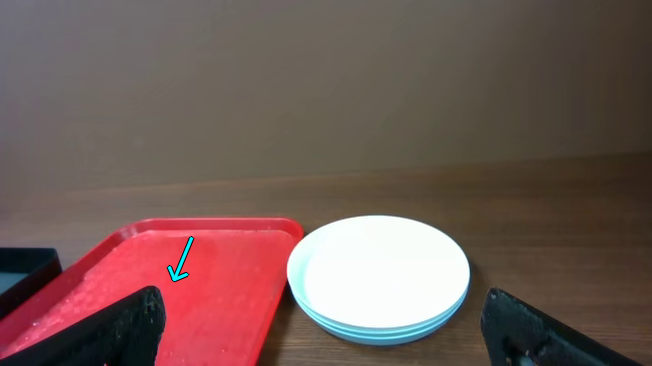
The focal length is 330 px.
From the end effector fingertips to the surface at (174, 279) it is 36 cm.
